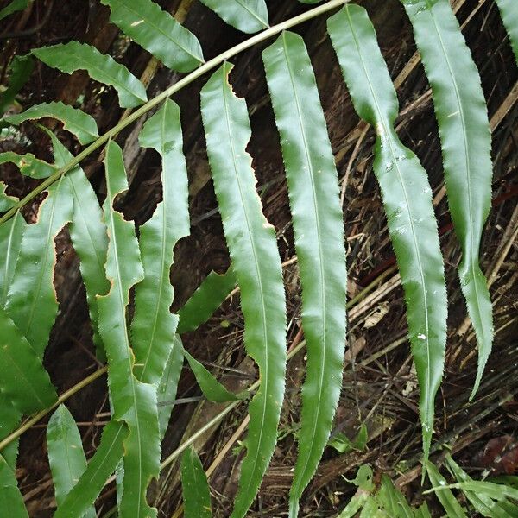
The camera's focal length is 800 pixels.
Next, the distance between the point at (46, 258) and the green leaflet at (311, 243).
(A) 68 millimeters
(B) 116 millimeters
Answer: B
Can you estimate how far the point at (427, 19) is from the point at (325, 278)?
(A) 184 millimeters
(B) 106 millimeters
(C) 321 millimeters
(D) 558 millimeters
Answer: B
How far is the green leaflet at (311, 243) from where the picture was taken?
(A) 168 millimeters
(B) 294 millimeters
Answer: B
Estimate the distance from the camera to the point at (427, 19).
(A) 303 millimeters
(B) 1123 millimeters
(C) 584 millimeters
(D) 158 millimeters
Answer: A
220 millimeters: is the point at (117, 249) farther than that from the camera?
(A) Yes
(B) No
Answer: A
If I'm looking through this camera, how far away is the point at (46, 258)?
(A) 172 millimeters
(B) 336 millimeters
(C) 1277 millimeters
(D) 655 millimeters
Answer: B
